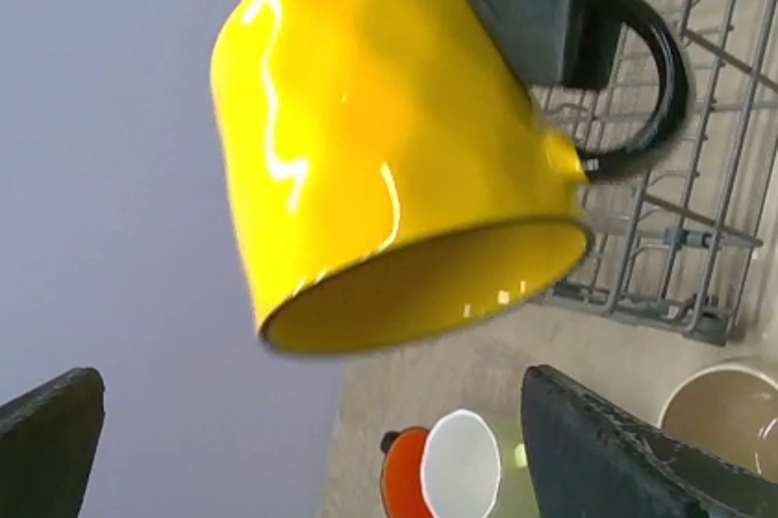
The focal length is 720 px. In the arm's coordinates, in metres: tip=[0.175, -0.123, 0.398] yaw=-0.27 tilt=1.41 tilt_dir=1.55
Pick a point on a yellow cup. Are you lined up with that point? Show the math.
Yellow cup: pixel (378, 148)
Going straight down, the gripper lands: right of the picture
Gap right in the picture ≈ 0.021 m (as if seen from straight overhead; perspective puts the point's pixel left of the landing spot)
Gap up in the picture ≈ 0.047 m
Picture right, in the arm's axes = (cos(yaw), sin(yaw)) = (cos(-0.27), sin(-0.27)) = (0.964, -0.267)
Picture up, in the arm's axes = (-sin(yaw), cos(yaw)) = (0.267, 0.964)
Move = gap right × picture right + gap up × picture up = 0.021 × (0.964, -0.267) + 0.047 × (0.267, 0.964) = (0.033, 0.040) m
New position = tip + move = (0.175, -0.123) + (0.033, 0.040) = (0.208, -0.083) m
Distance to move = √(0.033² + 0.040²) = 0.052 m
Lined up (within 0.02 m)? 0.052 ≥ 0.02, so no
